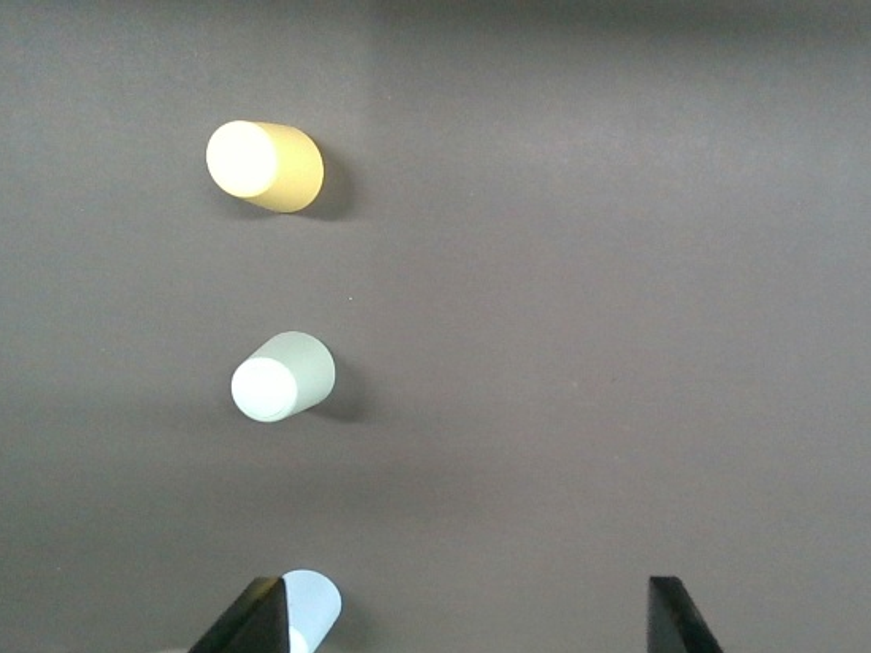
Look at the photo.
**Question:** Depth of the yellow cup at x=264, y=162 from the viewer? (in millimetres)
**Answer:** about 470 mm

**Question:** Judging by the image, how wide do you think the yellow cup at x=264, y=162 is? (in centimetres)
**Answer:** about 6.5 cm

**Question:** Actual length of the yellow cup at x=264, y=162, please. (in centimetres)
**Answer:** about 10.2 cm

